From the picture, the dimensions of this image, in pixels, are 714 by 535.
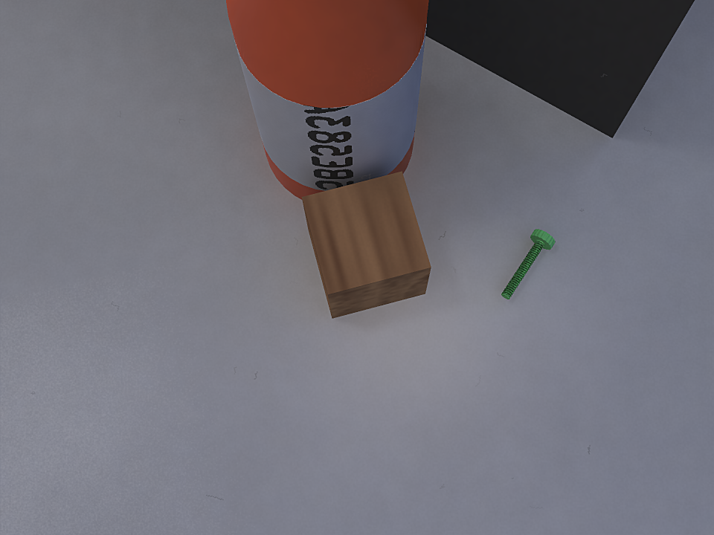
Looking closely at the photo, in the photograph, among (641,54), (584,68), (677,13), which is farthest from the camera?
(584,68)

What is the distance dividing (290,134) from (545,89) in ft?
0.304

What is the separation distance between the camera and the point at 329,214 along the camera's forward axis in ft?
0.866

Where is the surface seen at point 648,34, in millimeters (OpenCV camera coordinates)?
(74, -59, 245)

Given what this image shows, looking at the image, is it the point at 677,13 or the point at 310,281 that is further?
the point at 310,281

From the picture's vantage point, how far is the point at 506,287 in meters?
0.283

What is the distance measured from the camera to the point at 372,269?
26.0 centimetres

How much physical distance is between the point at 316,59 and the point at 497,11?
86mm

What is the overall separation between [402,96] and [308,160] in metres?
0.035

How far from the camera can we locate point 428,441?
275 mm

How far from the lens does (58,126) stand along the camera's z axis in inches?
11.96

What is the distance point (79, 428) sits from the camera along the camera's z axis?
27.8 cm

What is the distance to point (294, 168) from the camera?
0.271m

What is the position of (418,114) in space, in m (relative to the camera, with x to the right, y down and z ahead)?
(0.019, -0.048, 0.303)

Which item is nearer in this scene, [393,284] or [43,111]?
[393,284]

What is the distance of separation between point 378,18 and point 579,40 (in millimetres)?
81

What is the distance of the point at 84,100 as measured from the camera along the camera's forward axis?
0.306 meters
